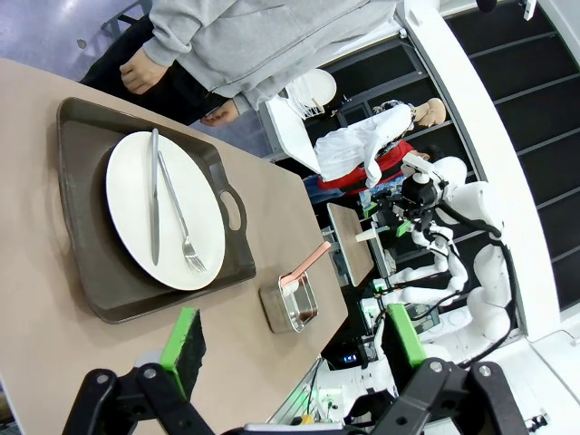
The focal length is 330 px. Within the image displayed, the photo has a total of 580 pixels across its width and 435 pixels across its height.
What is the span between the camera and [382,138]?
1.779m

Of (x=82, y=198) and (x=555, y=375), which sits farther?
(x=555, y=375)

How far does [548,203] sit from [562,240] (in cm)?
54.8

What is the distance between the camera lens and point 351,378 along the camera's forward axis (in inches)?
40.95

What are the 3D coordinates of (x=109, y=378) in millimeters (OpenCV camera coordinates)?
(-57, 49, 86)

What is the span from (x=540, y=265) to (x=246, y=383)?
4.469 meters

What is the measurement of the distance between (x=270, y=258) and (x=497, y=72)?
4.528 metres

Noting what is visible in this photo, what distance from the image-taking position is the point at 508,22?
3.376 m

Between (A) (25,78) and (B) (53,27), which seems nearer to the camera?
(A) (25,78)

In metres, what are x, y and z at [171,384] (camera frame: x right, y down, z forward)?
(-0.036, 0.049, 0.088)

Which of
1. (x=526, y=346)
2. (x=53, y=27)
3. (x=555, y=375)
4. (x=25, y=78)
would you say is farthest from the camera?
(x=526, y=346)

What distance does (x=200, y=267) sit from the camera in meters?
0.500

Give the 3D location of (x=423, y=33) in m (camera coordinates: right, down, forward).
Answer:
(1.904, -2.678, 3.852)

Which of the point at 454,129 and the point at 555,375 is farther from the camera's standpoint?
the point at 454,129

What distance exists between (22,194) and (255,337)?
0.467 m

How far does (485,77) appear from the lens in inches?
141.97

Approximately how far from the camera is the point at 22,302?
236 millimetres

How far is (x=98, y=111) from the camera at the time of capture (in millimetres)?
386

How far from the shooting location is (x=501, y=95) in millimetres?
3537

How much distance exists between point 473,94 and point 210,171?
14.116ft

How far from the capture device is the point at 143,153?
46.2cm

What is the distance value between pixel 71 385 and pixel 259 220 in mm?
604

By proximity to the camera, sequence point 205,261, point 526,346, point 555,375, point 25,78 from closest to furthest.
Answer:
point 25,78 → point 205,261 → point 555,375 → point 526,346
